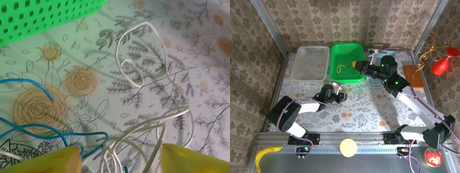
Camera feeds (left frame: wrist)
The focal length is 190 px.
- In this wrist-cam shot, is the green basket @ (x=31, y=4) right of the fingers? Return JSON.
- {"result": false}
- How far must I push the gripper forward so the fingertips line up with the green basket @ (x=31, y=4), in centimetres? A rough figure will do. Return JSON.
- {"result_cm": 7}
